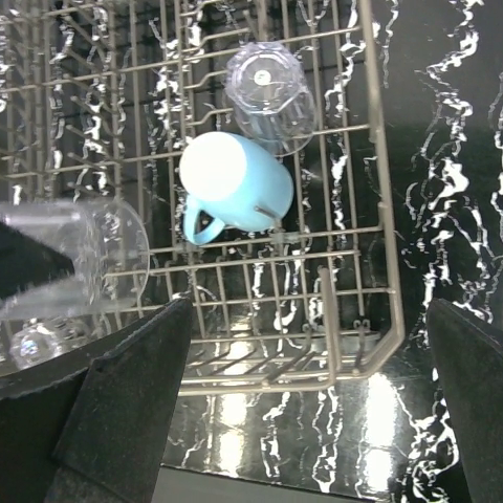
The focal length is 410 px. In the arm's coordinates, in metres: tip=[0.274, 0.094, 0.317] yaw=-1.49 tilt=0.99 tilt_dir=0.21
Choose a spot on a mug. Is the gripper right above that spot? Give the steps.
Mug: at (236, 186)
Where the gripper would land: (364, 303)
Offset right in the image ≈ -0.092 m
Offset up in the image ≈ 0.095 m
Image right, in the arm's axes = (cos(yaw), sin(yaw)) = (cos(-1.49), sin(-1.49)) = (0.081, -0.997)
Image up, in the arm's axes = (-sin(yaw), cos(yaw)) = (0.997, 0.081)
Move = offset right × image right + offset up × image up = -0.092 × (0.081, -0.997) + 0.095 × (0.997, 0.081) = (0.087, 0.099) m
Target = tip + move = (0.274, 0.094) + (0.087, 0.099) = (0.361, 0.193) m
Length of the move = √(0.087² + 0.099²) = 0.132 m
Lined up (within 0.02 m)? 0.132 ≥ 0.02, so no
